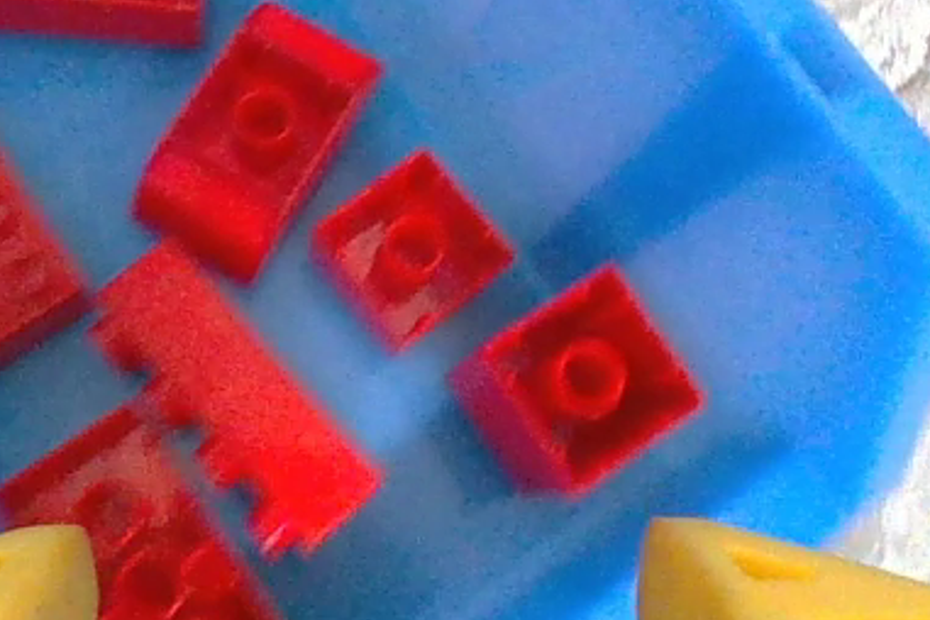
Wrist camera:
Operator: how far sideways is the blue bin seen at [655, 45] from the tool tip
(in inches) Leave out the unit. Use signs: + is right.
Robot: +2
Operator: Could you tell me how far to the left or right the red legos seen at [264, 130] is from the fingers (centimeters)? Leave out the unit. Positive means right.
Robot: -2
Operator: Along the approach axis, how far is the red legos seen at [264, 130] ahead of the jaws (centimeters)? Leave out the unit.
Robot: 13
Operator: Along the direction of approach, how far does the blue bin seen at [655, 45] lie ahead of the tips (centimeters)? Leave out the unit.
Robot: 8
